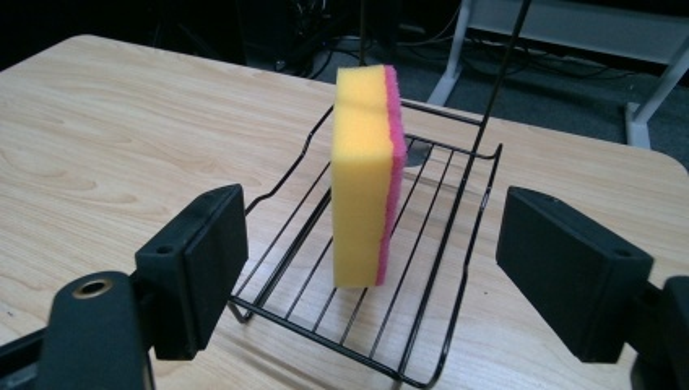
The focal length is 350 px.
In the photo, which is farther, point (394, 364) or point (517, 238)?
point (394, 364)

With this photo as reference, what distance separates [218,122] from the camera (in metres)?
0.391

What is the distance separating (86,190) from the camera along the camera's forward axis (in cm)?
32.7

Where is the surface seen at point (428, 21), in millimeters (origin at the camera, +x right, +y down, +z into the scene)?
(446, -914, 1860)

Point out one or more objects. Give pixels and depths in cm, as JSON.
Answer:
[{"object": "sponge", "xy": [363, 174], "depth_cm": 14.5}, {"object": "rack", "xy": [423, 268], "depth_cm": 26.4}]

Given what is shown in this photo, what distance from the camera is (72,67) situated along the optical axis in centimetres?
48.1

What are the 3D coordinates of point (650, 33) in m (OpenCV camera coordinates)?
(1.059, -0.557, 1.213)

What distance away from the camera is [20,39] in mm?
1000

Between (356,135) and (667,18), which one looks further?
(667,18)

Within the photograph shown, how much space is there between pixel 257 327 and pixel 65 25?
134.3 cm

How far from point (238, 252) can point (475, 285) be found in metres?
0.210

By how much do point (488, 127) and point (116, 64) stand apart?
49.4cm

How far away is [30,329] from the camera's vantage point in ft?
0.790

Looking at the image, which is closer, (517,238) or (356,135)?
(517,238)

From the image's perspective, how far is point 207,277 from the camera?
0.074 m

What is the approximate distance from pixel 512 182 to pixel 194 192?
0.291m

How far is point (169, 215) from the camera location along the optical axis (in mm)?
305

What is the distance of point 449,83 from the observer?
1.494 metres
